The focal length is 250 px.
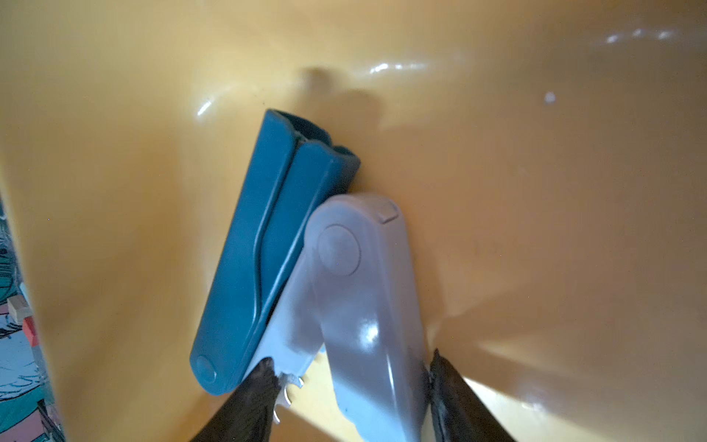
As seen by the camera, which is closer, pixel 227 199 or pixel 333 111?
pixel 333 111

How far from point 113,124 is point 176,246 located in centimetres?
6.1

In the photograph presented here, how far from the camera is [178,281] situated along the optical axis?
14.3cm

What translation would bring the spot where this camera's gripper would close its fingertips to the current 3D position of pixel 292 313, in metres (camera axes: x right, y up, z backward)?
(-0.024, 0.018, -0.007)

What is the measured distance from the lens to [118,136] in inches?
4.22

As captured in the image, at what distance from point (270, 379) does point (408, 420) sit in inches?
1.89

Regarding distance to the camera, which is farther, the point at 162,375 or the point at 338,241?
the point at 162,375

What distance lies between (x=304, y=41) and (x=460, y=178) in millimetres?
70

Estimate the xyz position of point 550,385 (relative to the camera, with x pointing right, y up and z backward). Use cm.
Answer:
(7.0, -5.1, -8.6)

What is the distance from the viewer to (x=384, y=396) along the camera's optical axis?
0.271 ft

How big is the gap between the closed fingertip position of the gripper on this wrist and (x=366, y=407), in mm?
13

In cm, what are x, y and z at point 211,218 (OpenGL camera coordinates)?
(-8.2, 0.5, -14.7)

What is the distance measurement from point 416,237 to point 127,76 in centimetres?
13.0

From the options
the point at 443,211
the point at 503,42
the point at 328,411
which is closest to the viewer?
the point at 503,42

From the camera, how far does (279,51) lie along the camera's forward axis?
9.3 cm

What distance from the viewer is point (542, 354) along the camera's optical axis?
3.36 inches

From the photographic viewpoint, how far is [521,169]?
78 millimetres

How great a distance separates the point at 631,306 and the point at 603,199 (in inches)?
1.21

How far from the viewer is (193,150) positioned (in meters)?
0.133

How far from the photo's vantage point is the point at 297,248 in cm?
9.5

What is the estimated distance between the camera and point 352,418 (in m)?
0.092

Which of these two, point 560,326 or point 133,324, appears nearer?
point 560,326

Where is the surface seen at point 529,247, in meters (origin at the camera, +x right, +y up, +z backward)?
(0.059, -0.006, -0.081)

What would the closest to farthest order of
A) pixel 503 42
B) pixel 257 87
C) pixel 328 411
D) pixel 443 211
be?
pixel 503 42, pixel 443 211, pixel 257 87, pixel 328 411

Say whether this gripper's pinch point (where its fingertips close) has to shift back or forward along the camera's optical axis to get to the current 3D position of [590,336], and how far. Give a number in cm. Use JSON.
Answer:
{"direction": "back", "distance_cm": 1.7}

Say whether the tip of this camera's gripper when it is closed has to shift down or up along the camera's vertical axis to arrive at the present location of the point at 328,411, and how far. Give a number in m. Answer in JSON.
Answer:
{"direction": "down", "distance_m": 0.045}

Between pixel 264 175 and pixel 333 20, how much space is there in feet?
0.169
